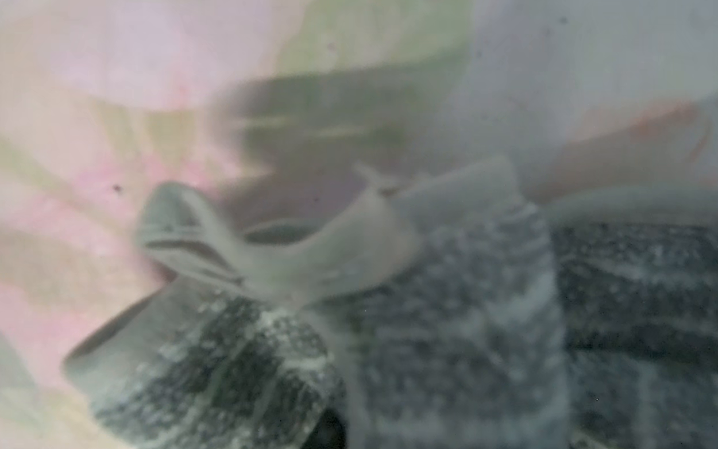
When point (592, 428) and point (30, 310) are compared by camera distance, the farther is point (30, 310).
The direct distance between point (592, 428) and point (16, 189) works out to 12.9 centimetres.
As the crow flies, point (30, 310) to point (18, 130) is 4.0 centimetres.
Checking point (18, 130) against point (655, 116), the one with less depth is point (655, 116).
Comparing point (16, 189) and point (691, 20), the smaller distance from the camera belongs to point (691, 20).
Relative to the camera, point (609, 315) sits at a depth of 7.4 centimetres.
